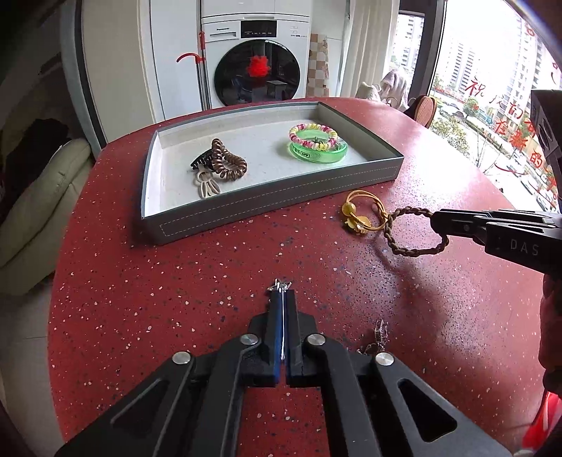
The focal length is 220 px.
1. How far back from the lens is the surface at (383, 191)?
~23.5 cm
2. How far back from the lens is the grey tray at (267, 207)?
~19.8 cm
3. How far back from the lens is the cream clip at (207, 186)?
~21.9 cm
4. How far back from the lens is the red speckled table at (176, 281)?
~15.7 cm
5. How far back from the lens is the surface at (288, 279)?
~16.3 cm
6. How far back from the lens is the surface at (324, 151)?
~24.3 cm
